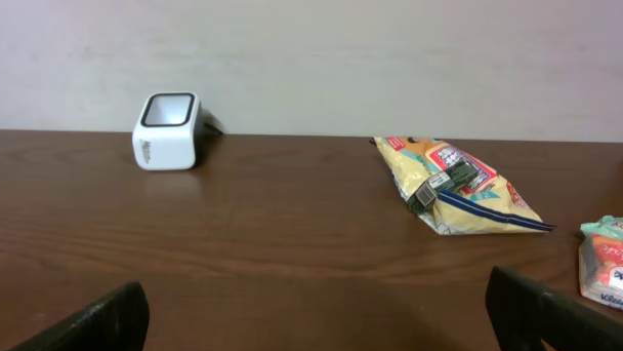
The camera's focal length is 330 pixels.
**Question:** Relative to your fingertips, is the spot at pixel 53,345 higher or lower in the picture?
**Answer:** Lower

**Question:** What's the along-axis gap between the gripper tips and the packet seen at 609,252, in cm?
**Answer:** 17.9 cm

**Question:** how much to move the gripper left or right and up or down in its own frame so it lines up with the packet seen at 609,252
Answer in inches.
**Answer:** Right 10.8 in / down 4.5 in

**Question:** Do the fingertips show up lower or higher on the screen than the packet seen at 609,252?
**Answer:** Lower

